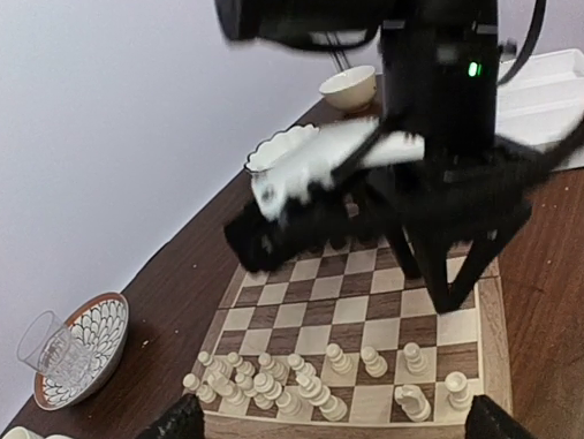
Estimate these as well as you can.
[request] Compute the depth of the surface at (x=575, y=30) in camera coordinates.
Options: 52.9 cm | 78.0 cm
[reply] 52.9 cm
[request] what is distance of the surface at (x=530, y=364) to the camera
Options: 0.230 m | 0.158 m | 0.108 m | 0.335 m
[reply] 0.230 m
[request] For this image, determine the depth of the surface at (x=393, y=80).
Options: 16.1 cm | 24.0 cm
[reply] 16.1 cm
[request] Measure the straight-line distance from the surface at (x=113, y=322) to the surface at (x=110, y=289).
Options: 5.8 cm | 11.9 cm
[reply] 11.9 cm
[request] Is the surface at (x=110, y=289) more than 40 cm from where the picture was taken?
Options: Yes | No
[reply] Yes
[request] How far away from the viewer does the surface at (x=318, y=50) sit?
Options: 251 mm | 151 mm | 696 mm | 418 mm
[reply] 151 mm
